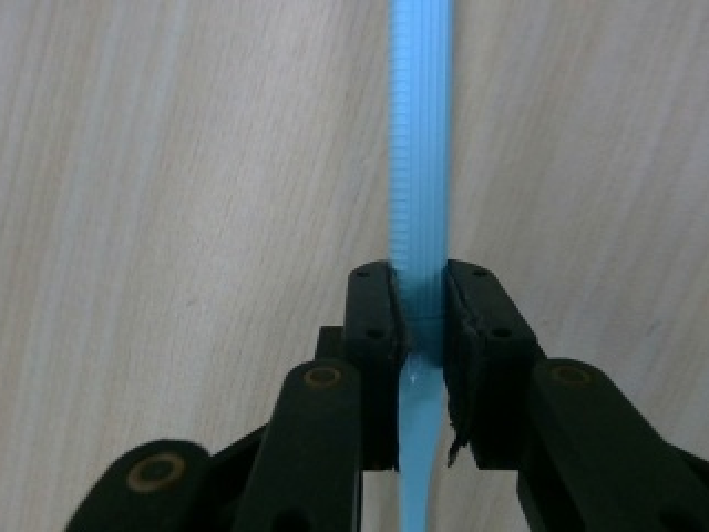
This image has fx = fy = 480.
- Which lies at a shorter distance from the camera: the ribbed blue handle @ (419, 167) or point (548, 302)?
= ribbed blue handle @ (419, 167)
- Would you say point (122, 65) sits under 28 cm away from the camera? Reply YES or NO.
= YES
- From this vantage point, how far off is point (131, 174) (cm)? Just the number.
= 12.0
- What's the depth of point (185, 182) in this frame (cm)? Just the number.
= 12.0
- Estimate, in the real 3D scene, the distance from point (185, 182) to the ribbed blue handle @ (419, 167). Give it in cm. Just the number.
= 6.1
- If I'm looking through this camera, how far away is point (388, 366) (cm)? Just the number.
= 7.2
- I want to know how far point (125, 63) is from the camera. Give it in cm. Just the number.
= 11.6
